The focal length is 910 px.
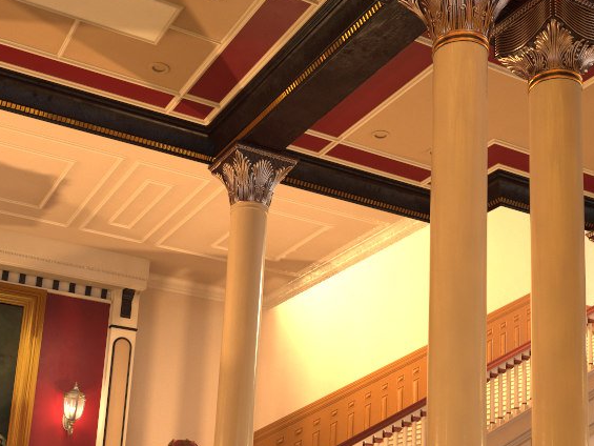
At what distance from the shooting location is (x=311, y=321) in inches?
580

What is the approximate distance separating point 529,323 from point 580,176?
1123cm

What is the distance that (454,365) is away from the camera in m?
5.28

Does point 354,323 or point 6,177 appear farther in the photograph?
point 354,323

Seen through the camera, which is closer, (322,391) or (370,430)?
(370,430)

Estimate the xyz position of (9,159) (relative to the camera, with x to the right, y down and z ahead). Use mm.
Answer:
(-3147, -677, 10216)

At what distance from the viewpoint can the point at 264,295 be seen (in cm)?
1432

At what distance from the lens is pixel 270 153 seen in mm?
8801

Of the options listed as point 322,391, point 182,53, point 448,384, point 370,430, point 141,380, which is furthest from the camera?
point 322,391

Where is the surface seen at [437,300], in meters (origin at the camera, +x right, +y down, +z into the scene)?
(0.85, 0.47, 5.49)

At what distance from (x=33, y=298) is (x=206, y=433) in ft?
10.5

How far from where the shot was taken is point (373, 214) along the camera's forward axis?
11219 millimetres

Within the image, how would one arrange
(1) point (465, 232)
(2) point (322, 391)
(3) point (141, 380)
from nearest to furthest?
(1) point (465, 232) < (3) point (141, 380) < (2) point (322, 391)

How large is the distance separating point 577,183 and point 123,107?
440 cm

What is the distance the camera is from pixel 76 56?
8071mm

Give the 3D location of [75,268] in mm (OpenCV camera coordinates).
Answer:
(-3002, 626, 12456)

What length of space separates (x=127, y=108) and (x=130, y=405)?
551cm

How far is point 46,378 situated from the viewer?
39.9ft

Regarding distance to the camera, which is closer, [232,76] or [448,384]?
[448,384]

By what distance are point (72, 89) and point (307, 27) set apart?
2361 mm

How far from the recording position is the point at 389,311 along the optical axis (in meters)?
15.5

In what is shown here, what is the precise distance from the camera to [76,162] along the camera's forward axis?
1022 cm

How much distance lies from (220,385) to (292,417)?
240 inches
